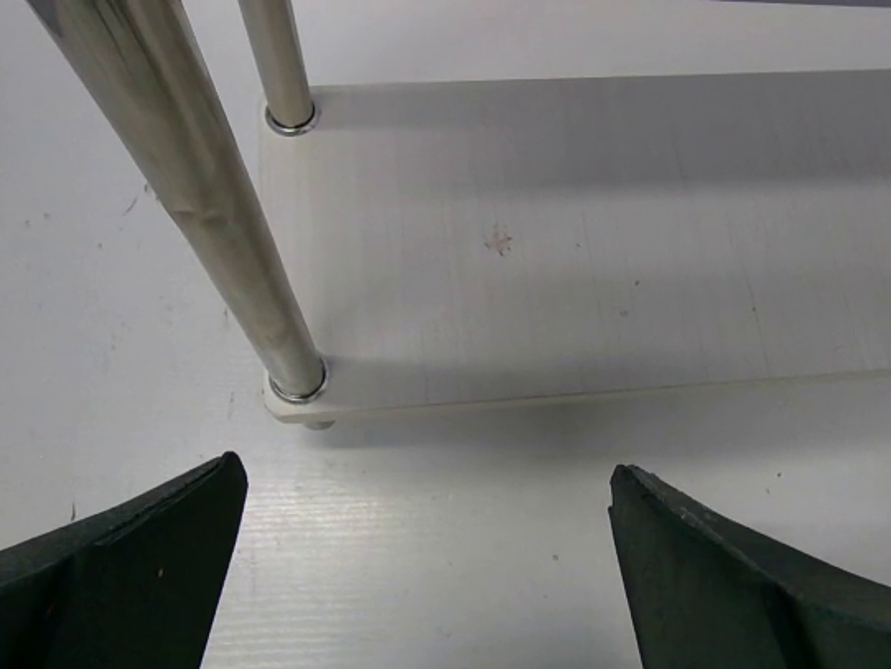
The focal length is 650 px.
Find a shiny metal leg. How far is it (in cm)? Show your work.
Pixel: (279, 65)
Endpoints: (259, 70), (302, 60)
Span in the image = √((302 - 259)² + (70 - 60)²) = 44 px
Physical span ≈ 2.2 cm
Distance = focal length · physical span / span in the image = 650 · 2.2 / 44 = 32.5 cm
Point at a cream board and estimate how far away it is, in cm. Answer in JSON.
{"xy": [542, 238], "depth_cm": 35.6}
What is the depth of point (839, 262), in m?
0.364
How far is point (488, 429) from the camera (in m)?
0.392
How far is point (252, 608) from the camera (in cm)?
35.7
